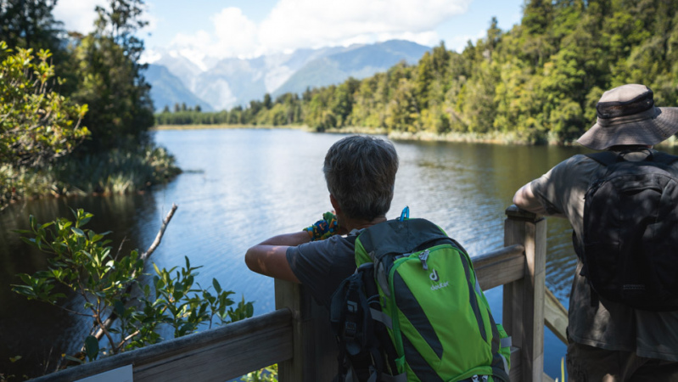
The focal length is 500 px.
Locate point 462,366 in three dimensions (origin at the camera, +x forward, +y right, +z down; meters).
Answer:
(1.15, 0.29, 0.41)

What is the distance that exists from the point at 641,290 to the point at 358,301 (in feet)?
3.05

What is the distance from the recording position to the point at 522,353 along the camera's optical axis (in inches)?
93.5

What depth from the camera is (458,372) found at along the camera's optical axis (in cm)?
115

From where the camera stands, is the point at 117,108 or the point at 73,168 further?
the point at 117,108

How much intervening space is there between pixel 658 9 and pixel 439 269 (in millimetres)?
46996

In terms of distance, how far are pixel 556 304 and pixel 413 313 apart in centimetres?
196

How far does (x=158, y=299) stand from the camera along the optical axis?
263 cm

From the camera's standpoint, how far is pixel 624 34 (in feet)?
130

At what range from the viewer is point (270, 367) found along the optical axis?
3557mm

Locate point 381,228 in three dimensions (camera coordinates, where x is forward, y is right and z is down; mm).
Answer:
(1268, 108, 96)

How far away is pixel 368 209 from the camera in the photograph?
54.7 inches

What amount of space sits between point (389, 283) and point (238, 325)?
435 millimetres

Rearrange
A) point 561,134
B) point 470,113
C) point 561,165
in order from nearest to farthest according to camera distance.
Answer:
point 561,165 < point 561,134 < point 470,113

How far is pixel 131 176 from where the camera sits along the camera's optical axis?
17234mm

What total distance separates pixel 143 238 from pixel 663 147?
2852 cm

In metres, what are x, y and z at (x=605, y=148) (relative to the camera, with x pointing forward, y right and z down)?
(1.68, 0.90, -0.14)

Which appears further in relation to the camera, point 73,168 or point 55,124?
point 73,168

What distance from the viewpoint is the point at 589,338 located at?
66.9 inches

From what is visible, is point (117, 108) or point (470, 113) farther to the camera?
point (470, 113)

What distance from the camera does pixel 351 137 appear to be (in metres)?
1.41

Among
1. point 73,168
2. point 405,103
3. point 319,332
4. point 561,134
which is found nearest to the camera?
point 319,332

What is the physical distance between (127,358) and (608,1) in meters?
50.9
